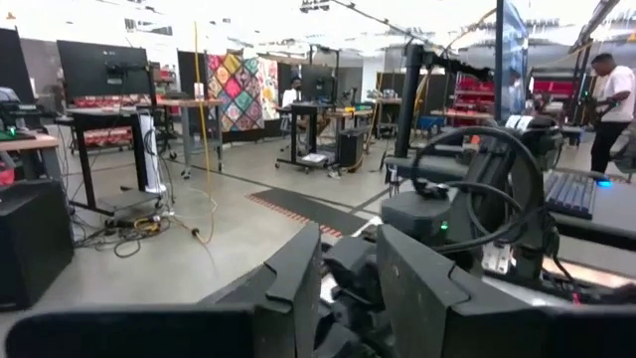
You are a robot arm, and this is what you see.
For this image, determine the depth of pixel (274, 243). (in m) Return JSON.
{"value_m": 2.6}
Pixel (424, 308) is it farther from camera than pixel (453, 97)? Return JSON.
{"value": false}
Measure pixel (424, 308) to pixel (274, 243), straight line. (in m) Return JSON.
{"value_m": 2.6}
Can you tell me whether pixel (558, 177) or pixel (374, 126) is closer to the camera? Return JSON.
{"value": "pixel (558, 177)"}
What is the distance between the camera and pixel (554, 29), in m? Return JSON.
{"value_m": 5.1}
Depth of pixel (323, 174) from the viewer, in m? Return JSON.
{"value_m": 4.6}
